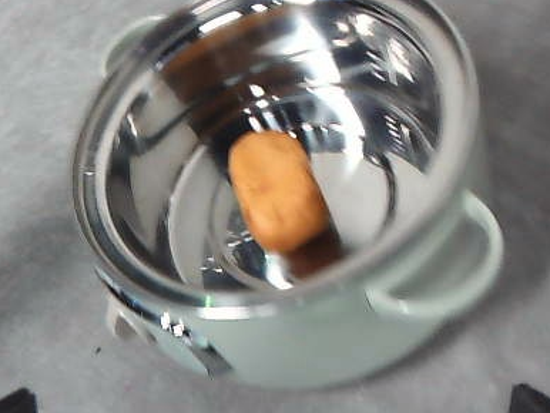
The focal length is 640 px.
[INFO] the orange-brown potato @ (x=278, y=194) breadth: 4.7 cm
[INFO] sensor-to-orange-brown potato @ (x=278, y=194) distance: 38.2 cm
